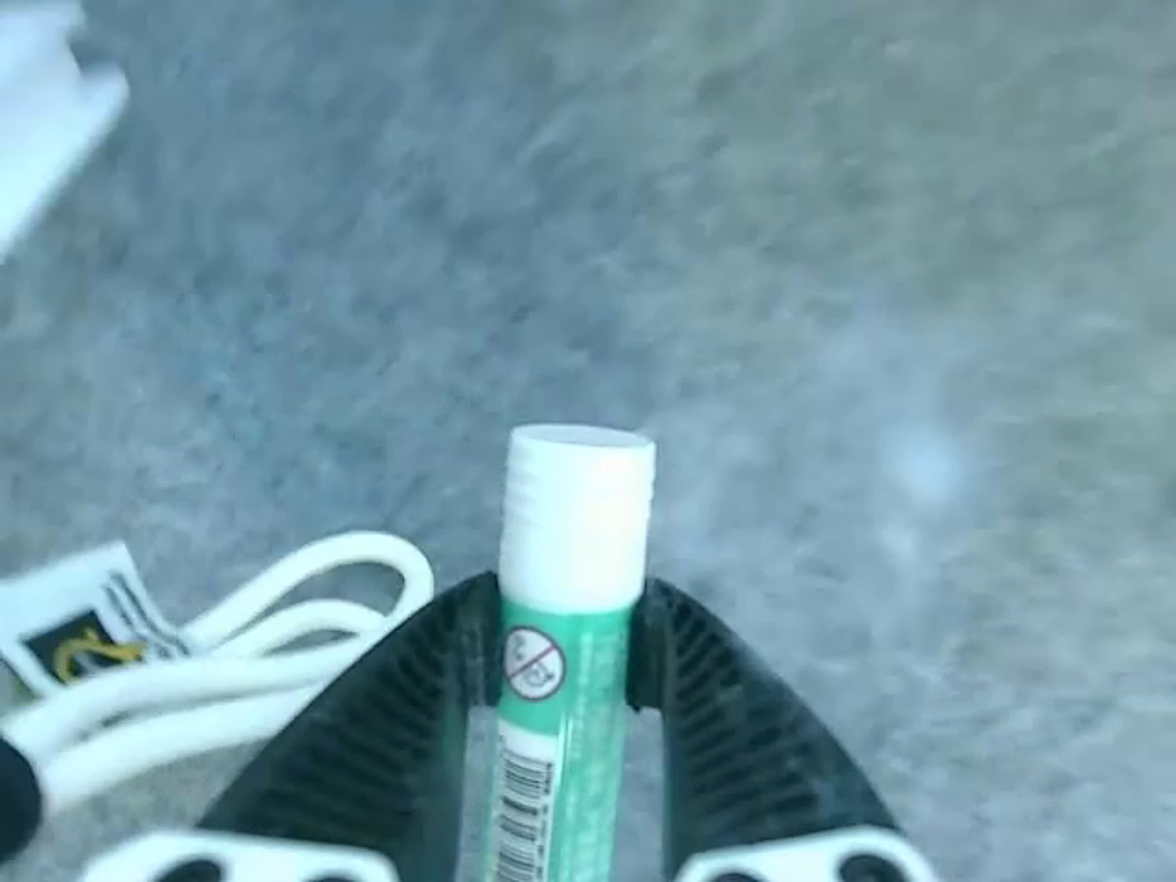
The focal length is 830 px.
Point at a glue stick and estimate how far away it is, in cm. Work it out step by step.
Pixel: (576, 524)
Edges: (504, 651), (625, 661)
Size in pixels = sqrt((625 - 504)^2 + (661 - 651)^2) = 121 px
Real size ≈ 1.8 cm
Distance = focal length * real size / size in pixels = 830 * 1.8 / 121 = 12.3 cm
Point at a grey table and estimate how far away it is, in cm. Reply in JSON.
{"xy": [881, 274], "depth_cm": 17.4}
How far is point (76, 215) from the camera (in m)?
0.186
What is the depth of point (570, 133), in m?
0.176
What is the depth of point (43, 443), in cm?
19.0
